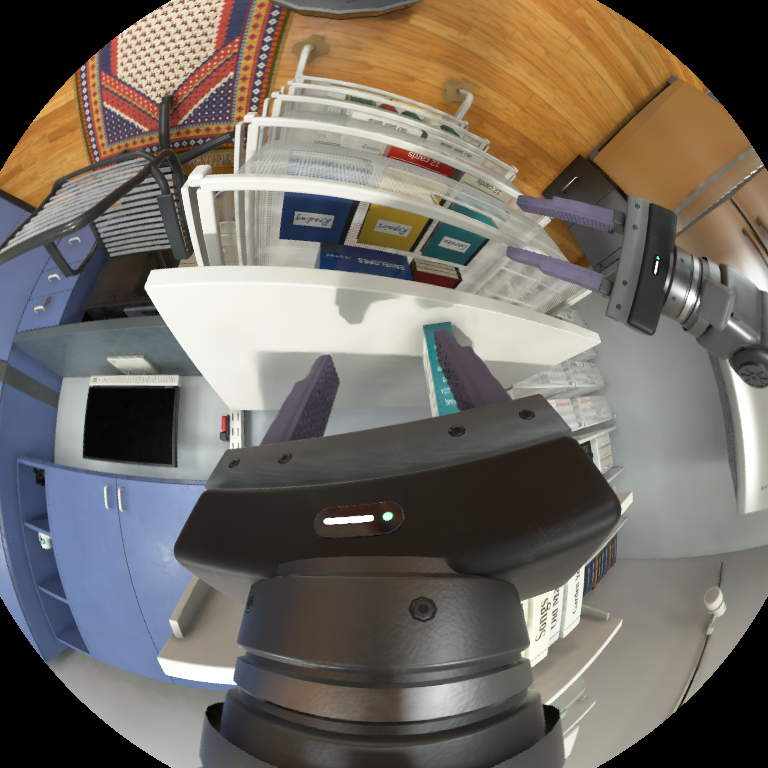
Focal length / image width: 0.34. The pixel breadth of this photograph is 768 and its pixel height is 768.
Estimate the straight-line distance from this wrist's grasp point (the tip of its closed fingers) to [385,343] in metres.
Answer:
0.12

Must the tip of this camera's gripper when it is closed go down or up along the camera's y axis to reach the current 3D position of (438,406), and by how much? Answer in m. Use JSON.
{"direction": "down", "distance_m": 0.039}

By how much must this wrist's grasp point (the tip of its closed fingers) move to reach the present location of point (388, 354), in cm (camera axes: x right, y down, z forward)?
(0.5, -1.8, 14.3)

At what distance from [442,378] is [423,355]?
78 mm

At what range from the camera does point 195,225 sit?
18.3 centimetres

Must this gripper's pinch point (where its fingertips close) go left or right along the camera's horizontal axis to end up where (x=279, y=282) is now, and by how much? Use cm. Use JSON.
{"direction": "left", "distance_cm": 7.8}

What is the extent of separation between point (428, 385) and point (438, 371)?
6.4cm

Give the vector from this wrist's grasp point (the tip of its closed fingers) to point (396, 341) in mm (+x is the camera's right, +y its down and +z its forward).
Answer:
(13, -29, 110)

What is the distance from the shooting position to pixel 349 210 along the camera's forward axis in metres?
0.33

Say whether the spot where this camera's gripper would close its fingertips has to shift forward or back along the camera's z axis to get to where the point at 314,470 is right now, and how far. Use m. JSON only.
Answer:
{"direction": "back", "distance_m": 0.118}

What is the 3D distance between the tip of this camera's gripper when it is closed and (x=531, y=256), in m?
0.17

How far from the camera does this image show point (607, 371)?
4.797ft

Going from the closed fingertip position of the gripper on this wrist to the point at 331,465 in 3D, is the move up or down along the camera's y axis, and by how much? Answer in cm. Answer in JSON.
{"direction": "down", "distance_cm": 4.0}

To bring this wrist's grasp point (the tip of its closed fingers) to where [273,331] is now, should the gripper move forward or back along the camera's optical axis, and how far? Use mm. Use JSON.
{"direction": "forward", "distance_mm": 52}

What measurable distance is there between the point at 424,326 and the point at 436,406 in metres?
0.08

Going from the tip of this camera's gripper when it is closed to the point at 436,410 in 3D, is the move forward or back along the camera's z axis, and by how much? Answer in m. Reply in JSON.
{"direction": "forward", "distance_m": 0.069}

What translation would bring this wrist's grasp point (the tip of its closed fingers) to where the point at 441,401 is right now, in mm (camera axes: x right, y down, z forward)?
(52, 35, 54)

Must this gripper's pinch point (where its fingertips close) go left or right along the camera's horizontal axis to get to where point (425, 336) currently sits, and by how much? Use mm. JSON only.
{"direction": "right", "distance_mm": 41}

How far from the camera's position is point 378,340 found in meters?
0.29

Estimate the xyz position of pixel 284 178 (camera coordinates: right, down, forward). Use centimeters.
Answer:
(-8.0, -16.5, 15.7)
